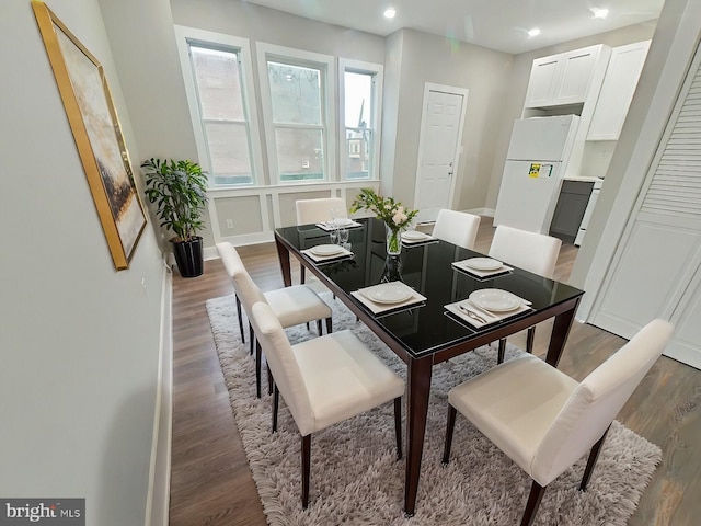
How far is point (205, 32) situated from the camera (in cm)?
300

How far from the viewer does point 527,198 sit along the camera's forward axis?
14.1 feet

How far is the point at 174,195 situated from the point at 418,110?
3600mm

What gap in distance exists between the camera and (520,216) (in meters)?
4.44

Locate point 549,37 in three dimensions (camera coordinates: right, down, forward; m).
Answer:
(2.84, -3.22, 4.05)

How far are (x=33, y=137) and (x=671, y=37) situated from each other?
304cm

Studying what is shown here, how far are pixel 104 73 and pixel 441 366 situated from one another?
2941mm

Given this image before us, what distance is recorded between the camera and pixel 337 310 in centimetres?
240

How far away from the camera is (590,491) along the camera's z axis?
1153mm

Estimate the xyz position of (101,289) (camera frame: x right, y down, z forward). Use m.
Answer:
(-0.88, 0.09, 1.00)

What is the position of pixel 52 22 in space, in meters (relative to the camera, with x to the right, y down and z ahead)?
(-1.04, -0.84, 0.99)

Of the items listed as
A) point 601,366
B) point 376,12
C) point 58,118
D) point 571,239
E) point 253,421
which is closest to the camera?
point 601,366

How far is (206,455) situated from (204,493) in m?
0.17

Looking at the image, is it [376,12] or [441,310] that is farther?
[376,12]

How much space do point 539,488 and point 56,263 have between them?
1539mm

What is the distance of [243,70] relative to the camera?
328 centimetres

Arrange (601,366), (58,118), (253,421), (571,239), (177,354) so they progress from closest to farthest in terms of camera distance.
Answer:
(601,366) < (58,118) < (253,421) < (177,354) < (571,239)

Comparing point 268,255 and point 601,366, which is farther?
point 268,255

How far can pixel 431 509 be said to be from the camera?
1.11 meters

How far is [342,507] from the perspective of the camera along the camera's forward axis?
1106 mm

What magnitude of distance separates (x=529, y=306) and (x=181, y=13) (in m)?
4.06

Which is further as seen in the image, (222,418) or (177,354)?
(177,354)

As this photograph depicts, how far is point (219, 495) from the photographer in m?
1.17
